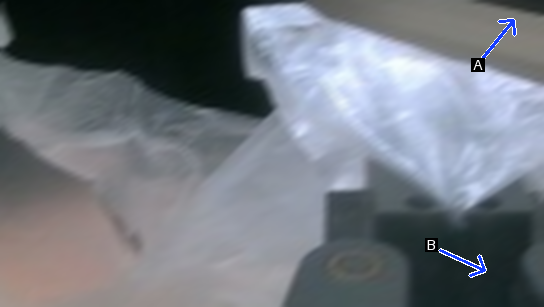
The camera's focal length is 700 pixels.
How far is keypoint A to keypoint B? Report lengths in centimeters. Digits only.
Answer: 153.6
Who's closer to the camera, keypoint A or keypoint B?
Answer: keypoint B
